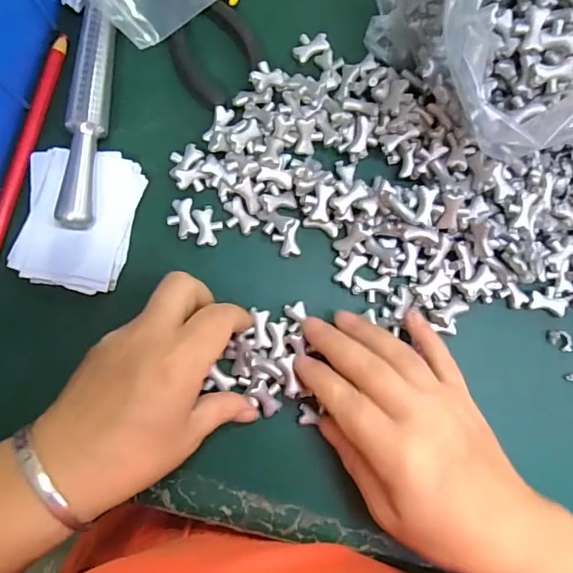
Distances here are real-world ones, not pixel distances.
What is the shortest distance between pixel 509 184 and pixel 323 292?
13.3 centimetres

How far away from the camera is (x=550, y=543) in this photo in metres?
0.23

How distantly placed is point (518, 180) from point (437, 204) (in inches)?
2.33

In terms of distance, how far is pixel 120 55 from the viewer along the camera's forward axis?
30.9cm

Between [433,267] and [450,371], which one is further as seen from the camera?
[433,267]

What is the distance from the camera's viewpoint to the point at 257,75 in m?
0.29

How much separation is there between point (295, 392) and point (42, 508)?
0.454 ft

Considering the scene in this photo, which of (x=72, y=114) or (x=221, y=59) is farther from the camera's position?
(x=221, y=59)

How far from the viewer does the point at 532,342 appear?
308 millimetres

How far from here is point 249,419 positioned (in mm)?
282

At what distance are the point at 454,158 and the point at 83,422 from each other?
0.26m

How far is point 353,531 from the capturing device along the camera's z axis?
0.29 meters

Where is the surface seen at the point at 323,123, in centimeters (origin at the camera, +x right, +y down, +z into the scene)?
(2.3, -10.2, 30.2)

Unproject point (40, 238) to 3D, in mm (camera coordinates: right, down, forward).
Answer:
(-149, -29, 292)

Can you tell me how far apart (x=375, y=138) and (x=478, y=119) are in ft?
0.20

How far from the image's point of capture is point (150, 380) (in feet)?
0.72

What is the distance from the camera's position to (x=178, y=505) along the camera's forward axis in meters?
0.29

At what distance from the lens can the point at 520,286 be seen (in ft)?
1.00

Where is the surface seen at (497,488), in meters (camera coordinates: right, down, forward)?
(0.104, 0.100, 0.238)

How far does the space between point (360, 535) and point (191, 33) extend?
0.33 meters

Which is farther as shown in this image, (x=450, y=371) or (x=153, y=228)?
(x=153, y=228)
